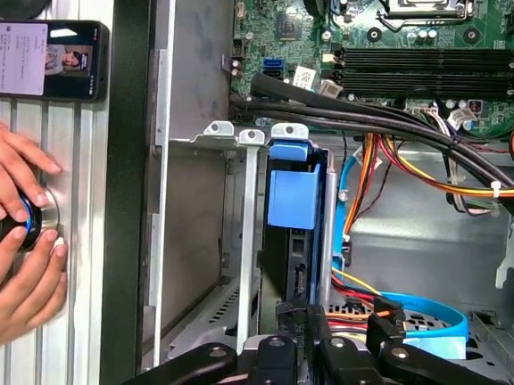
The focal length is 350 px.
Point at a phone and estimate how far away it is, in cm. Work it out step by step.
Position in the image: (51, 59)
Opposite edges: (50, 99), (51, 20)
Size in pixels = √((51 − 50)² + (99 − 20)²) = 79 px
Real size ≈ 7.9 cm
Depth = focal length × real size ÷ size in pixels = 350 × 7.9 ÷ 79 = 35.0 cm
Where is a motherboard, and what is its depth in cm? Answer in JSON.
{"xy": [380, 30], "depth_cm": 29.1}
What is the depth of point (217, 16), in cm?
28.2
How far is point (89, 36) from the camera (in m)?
0.345
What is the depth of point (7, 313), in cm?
33.8
